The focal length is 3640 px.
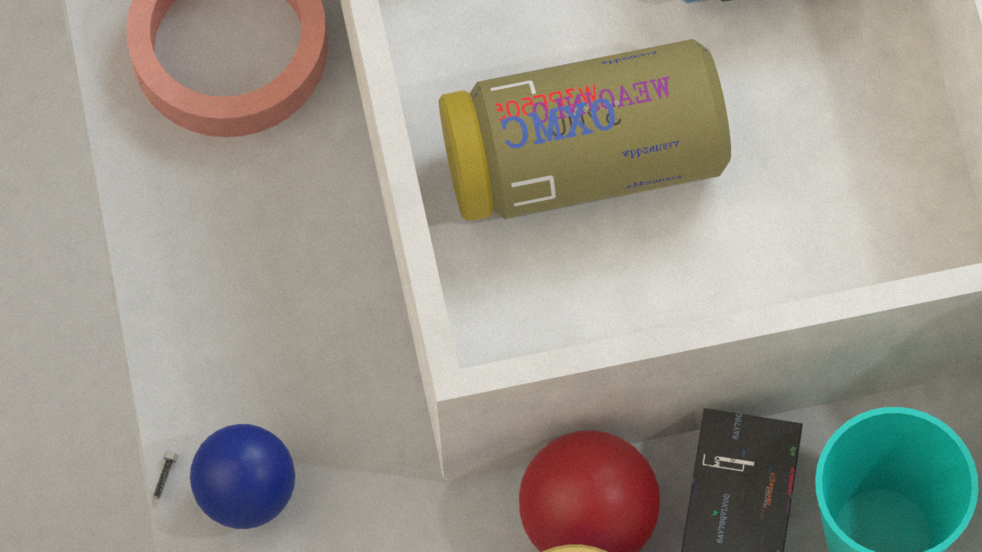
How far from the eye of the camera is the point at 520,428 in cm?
170.1

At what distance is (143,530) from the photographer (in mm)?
2397

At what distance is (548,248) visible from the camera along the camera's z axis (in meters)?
1.79

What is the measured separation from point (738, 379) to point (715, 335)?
0.186 feet

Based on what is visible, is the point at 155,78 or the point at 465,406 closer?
the point at 465,406

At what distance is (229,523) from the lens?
171.7 cm

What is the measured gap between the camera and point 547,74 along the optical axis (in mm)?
1759

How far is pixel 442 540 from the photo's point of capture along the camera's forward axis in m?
1.74

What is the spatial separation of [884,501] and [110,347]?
0.83 meters

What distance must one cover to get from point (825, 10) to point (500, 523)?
31.5cm

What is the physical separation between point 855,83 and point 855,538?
0.780ft

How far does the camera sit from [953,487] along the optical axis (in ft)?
5.54

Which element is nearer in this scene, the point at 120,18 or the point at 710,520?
the point at 710,520

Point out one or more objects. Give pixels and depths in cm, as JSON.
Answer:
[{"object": "jar", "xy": [586, 131], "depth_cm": 174.1}, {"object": "ball", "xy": [242, 476], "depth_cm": 170.3}]

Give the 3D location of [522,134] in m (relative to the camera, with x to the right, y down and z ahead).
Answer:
(0.015, -0.068, 1.740)

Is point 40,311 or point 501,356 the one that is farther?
point 40,311

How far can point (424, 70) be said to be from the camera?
182.6 centimetres

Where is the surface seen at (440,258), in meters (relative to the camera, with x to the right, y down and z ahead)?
(-0.025, -0.009, 1.790)
